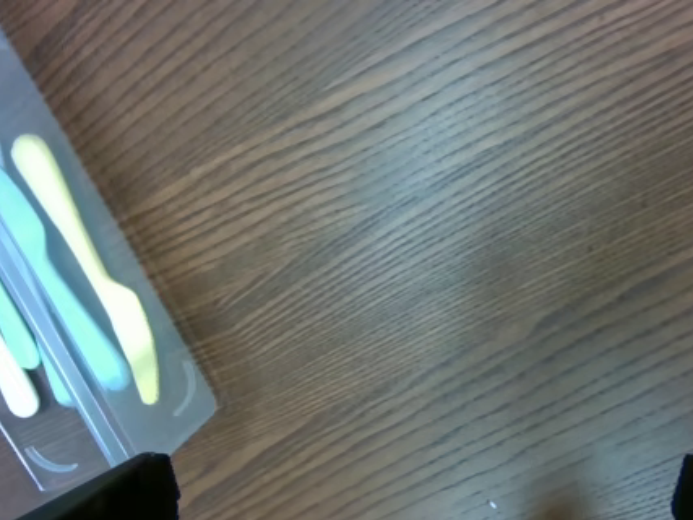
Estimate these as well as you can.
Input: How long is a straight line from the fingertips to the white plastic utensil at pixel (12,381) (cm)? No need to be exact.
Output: My estimate: 37 cm.
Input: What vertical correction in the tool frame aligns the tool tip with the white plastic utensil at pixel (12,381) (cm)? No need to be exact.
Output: The up/down move of the end effector in its own frame that lines it up with the white plastic utensil at pixel (12,381) is 13 cm down.
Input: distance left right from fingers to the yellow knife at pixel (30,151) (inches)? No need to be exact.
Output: 9 in to the left to line up with the yellow knife at pixel (30,151).
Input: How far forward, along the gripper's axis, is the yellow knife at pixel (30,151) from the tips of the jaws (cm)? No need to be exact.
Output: 24 cm in the pointing direction.
